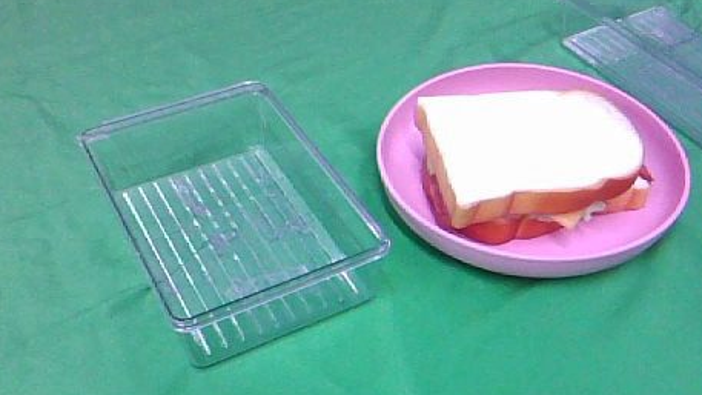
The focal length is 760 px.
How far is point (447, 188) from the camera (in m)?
0.479
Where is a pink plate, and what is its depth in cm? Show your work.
Location: (607, 240)
Endpoints: (378, 156), (688, 184)
Apparent size = sqrt((688 - 378)^2 + (184 - 156)^2) = 311 px
Physical size ≈ 20.7 cm
Depth = focal length * physical size / apparent size = 760 * 20.7 / 311 = 50.6 cm
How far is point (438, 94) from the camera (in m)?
0.579
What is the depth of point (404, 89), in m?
0.622
